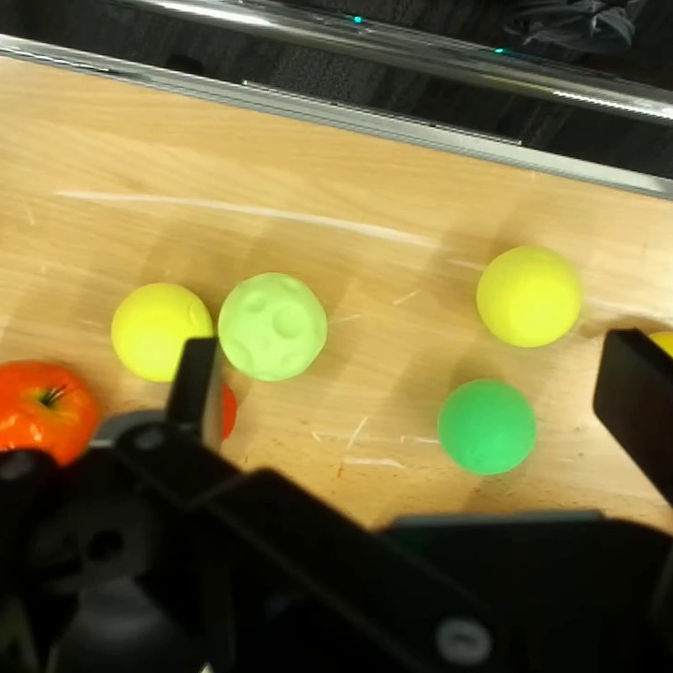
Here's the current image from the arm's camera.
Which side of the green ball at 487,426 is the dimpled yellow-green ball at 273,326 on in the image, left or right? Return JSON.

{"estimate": "left"}

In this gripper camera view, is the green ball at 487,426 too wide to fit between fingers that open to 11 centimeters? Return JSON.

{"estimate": false}

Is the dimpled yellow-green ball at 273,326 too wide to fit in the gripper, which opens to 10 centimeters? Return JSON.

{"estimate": false}

